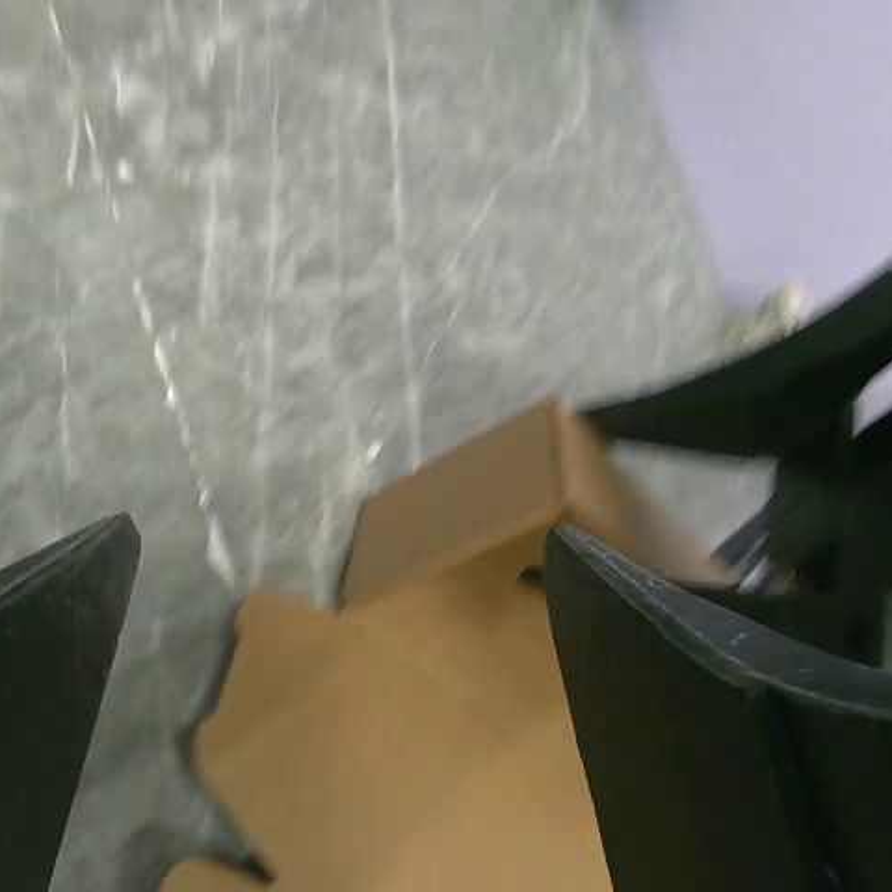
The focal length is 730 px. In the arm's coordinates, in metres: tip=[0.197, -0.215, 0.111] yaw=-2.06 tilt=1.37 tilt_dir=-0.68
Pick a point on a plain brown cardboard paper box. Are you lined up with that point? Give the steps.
Plain brown cardboard paper box: at (387, 744)
Where the gripper would land, going straight down: (121, 605)
Gap right in the image: about 0.108 m
Gap up in the image: about -0.037 m
Image right, in the arm's axes = (cos(yaw), sin(yaw)) = (cos(-2.06), sin(-2.06)) = (-0.470, -0.883)
Image up, in the arm's axes = (-sin(yaw), cos(yaw)) = (0.883, -0.470)
Move = gap right * image right + gap up * image up = 0.108 * (-0.470, -0.883) + (-0.037) * (0.883, -0.470) = (-0.083, -0.078) m
Goal = tip + move = (0.197, -0.215) + (-0.083, -0.078) = (0.114, -0.293) m
Distance to move = sqrt((-0.083)^2 + (-0.078)^2) = 0.114 m
Lined up (within 0.02 m)? 0.114 >= 0.02, so no
